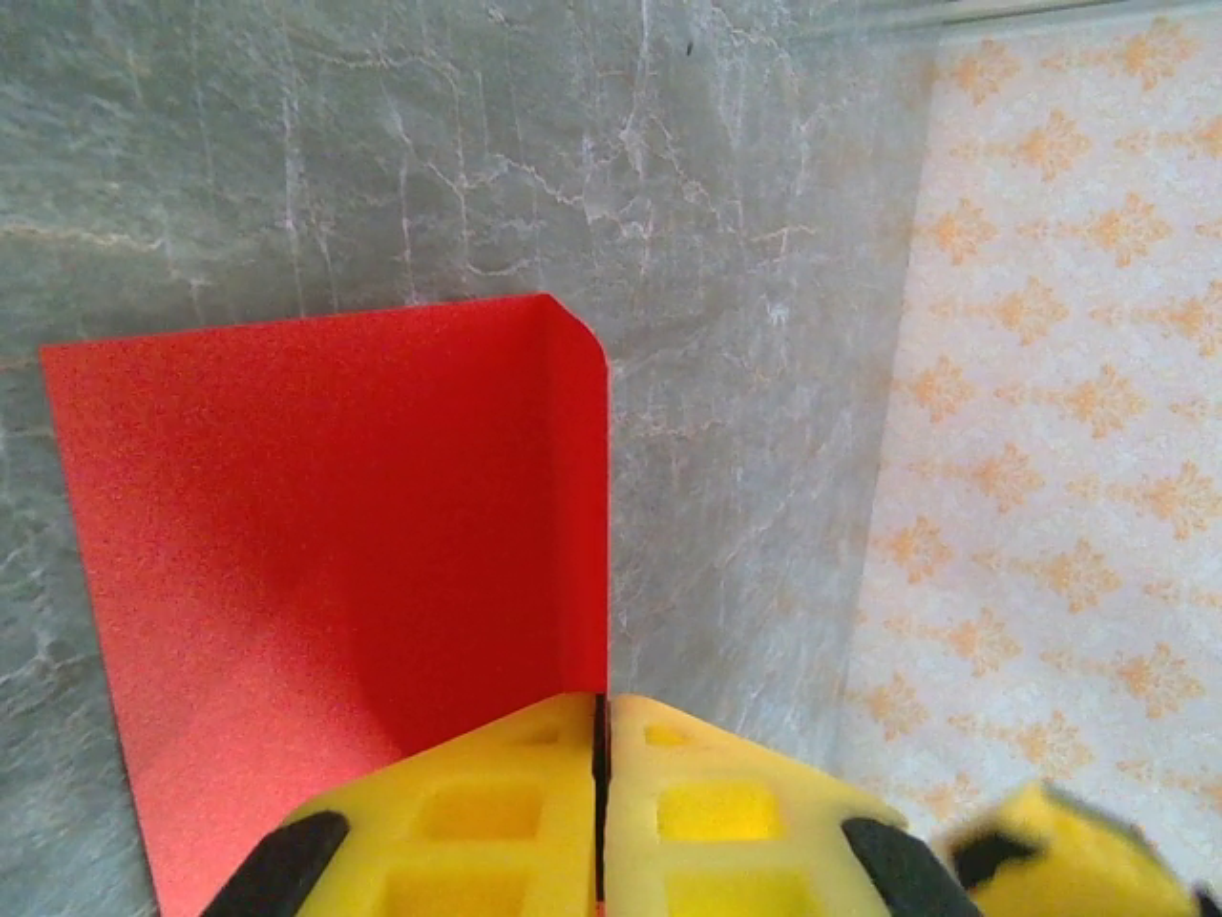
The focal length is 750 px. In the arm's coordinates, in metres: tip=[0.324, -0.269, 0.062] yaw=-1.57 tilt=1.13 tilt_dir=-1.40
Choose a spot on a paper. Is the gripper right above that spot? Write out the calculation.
Paper: at (344, 574)
Spot straight below the gripper: (340, 654)
Error right in the picture: about 0.002 m
Error up in the picture: about 0.012 m
Picture right, in the arm's axes = (cos(yaw), sin(yaw)) = (cos(-1.57), sin(-1.57)) = (0.001, -1.000)
Picture up, in the arm's axes = (-sin(yaw), cos(yaw)) = (1.000, 0.001)
Move = error right * picture right + error up * picture up = 0.002 * (0.001, -1.000) + 0.012 * (1.000, 0.001) = (0.012, -0.002) m
Goal = tip + move = (0.324, -0.269) + (0.012, -0.002) = (0.336, -0.271) m
Distance to move = sqrt(0.012^2 + (-0.002)^2) = 0.012 m
Lined up (within 0.02 m)? 0.012 < 0.02, so yes
